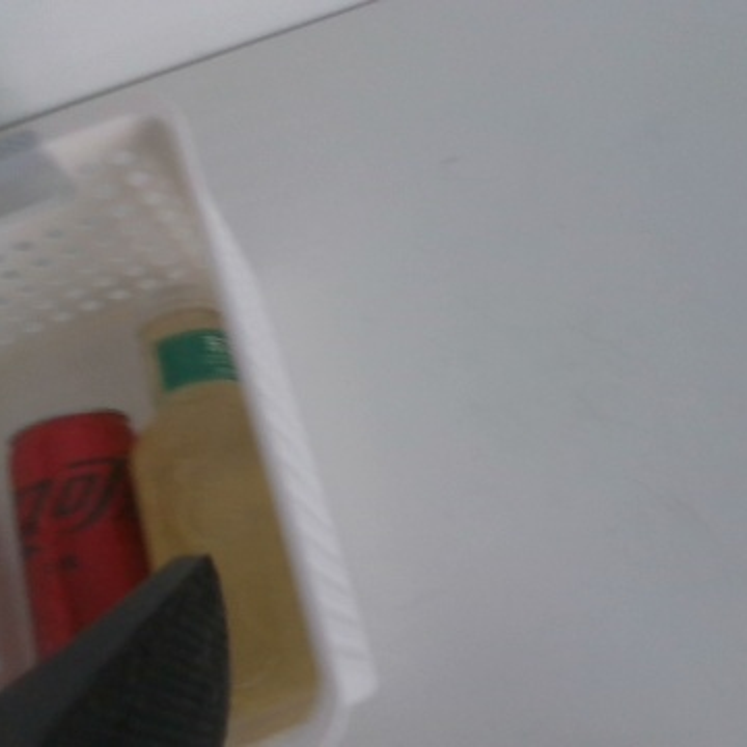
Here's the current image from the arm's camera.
How far is the yellowish tea bottle displaced sideways from the gripper fingers? Use centimeters. A rough figure will do. Answer in JSON. Positive means right. Answer: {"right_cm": -12}
Sideways distance, fingertips to the red soda can? Use centimeters. A rough figure will do. Answer in JSON. Count right as positive. Answer: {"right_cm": -17}
